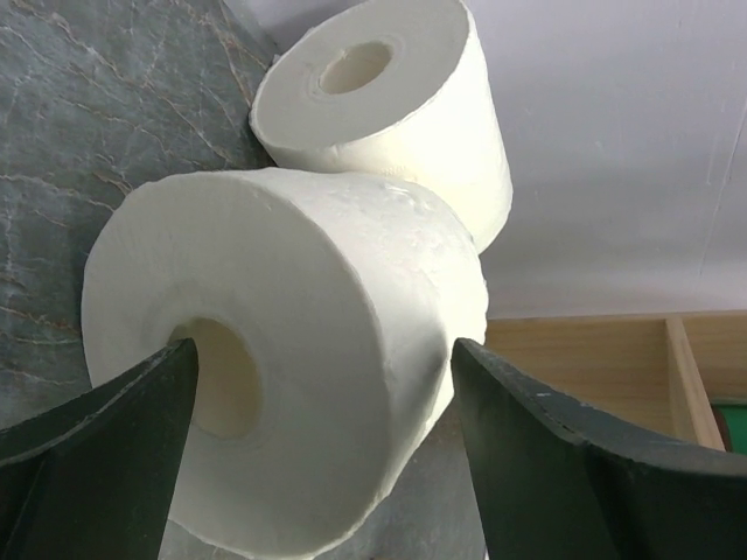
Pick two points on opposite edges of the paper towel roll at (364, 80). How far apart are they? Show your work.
Physical size ≈ 11.4 cm
Opposite edges: (291, 49), (501, 139)
Size in the image = sqrt((501 - 291)^2 + (139 - 49)^2) = 228 px
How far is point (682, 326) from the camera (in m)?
0.53
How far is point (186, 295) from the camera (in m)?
0.14
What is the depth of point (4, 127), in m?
0.15
